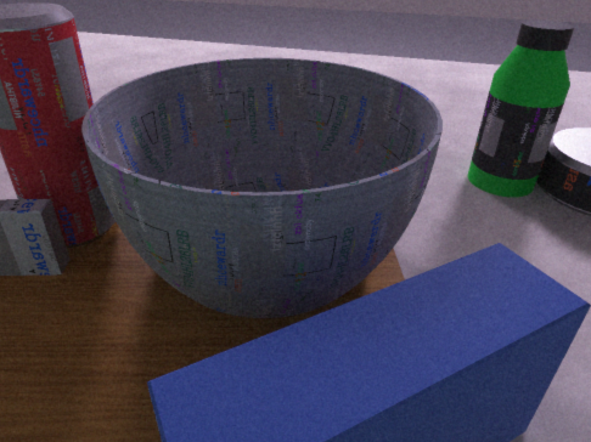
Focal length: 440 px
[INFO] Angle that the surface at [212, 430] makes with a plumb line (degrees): 90
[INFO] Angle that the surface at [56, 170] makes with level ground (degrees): 90
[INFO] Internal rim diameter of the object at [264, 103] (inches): 6.8
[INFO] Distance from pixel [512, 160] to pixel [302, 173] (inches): 5.8
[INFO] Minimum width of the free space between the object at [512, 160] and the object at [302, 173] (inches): 3.2
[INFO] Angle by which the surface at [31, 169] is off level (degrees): 90
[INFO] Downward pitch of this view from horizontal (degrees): 36
